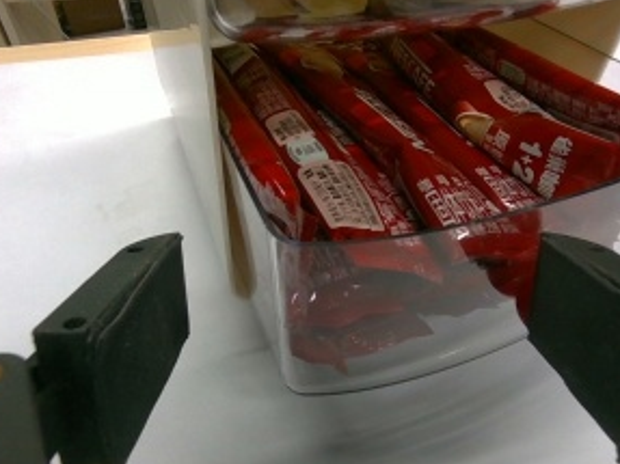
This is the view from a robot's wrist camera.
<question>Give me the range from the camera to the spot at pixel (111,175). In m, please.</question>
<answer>0.228 m</answer>
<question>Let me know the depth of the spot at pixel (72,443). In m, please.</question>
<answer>0.069 m</answer>
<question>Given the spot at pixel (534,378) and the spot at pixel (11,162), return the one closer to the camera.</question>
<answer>the spot at pixel (534,378)</answer>
